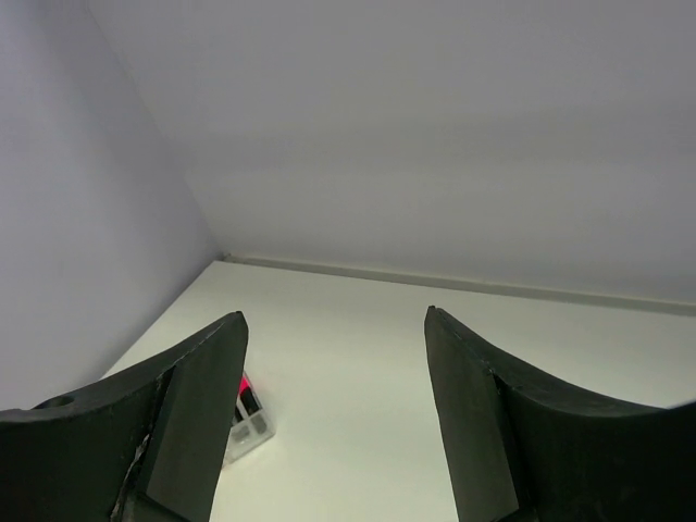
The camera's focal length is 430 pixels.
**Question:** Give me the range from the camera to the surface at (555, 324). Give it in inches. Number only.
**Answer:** 25.3

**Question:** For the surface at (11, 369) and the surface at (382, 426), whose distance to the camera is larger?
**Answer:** surface at (11, 369)

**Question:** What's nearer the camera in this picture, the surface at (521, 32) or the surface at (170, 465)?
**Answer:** surface at (170, 465)

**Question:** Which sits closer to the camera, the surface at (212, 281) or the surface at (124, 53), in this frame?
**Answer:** surface at (124, 53)

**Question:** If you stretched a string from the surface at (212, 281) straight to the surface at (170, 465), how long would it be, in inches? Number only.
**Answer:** 35.0

